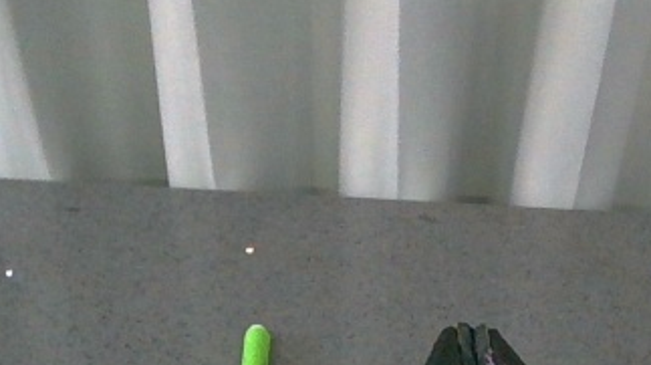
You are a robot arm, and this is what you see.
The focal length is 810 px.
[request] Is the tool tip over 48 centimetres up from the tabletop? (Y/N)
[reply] N
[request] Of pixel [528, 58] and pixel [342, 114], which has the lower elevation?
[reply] pixel [342, 114]
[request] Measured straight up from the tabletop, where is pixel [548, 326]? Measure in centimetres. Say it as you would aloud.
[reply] zero centimetres
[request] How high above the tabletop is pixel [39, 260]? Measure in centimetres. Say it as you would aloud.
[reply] zero centimetres
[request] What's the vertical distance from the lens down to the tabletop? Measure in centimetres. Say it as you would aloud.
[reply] thirty-five centimetres
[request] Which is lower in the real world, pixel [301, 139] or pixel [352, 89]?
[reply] pixel [301, 139]
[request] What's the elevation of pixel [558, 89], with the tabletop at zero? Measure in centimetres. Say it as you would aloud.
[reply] eleven centimetres
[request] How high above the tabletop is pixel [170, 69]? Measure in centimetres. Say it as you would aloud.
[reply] eleven centimetres
